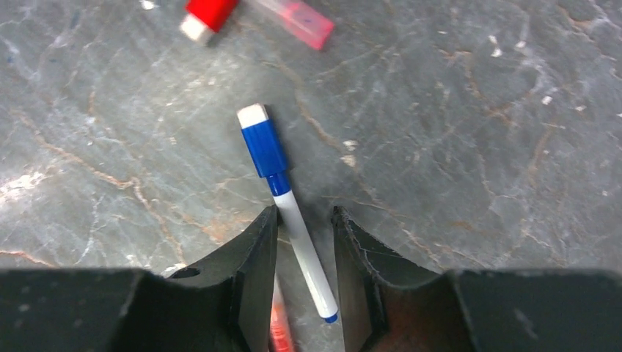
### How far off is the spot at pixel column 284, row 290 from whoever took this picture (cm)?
approx. 16.2 cm

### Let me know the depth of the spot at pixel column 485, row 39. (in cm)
approx. 13.5 cm

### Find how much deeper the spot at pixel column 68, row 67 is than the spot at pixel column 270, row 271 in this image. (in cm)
approx. 4.1 cm

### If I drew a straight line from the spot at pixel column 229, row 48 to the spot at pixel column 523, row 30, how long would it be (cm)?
approx. 12.6 cm

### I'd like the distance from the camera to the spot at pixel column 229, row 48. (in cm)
approx. 13.8 cm

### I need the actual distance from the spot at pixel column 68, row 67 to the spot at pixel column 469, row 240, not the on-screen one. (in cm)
approx. 20.4 cm

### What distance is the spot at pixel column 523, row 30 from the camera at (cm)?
approx. 13.4 cm

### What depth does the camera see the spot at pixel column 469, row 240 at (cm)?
approx. 15.5 cm

